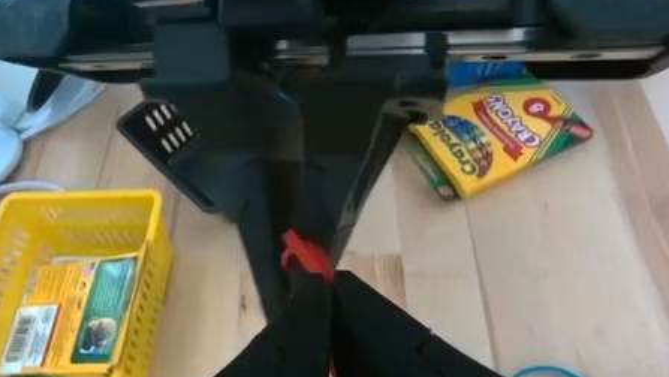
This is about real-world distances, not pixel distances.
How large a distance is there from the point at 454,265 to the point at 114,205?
21.5cm

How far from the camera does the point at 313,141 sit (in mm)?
125

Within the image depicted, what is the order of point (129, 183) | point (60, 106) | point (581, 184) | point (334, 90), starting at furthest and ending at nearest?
point (60, 106) > point (129, 183) > point (581, 184) > point (334, 90)

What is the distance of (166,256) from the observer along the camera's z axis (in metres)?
0.307

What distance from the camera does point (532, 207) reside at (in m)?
0.322

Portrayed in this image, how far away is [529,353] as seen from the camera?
10.80 inches

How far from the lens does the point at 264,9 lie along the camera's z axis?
0.115 metres

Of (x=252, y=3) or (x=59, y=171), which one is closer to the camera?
(x=252, y=3)

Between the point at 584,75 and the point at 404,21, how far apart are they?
6.2 cm

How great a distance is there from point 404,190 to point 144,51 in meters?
0.223

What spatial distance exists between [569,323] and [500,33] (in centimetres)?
21.8

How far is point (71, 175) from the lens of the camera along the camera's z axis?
1.228 feet

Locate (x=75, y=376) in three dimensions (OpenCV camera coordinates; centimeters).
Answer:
(-14.3, 10.4, 25.0)

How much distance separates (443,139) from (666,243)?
0.144 metres

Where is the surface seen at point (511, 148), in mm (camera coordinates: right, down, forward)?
(116, -26, 334)

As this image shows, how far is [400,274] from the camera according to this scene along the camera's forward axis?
0.305m

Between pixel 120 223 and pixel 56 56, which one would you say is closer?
pixel 56 56

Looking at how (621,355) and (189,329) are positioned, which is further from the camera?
(189,329)

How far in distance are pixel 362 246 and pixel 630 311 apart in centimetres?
15.4

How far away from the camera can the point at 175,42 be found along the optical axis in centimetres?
12.4

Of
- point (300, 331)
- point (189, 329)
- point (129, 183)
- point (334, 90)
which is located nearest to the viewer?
point (300, 331)

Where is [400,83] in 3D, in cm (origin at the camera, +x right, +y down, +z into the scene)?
(1.5, -2.4, 11.3)

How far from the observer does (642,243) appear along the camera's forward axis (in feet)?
0.992
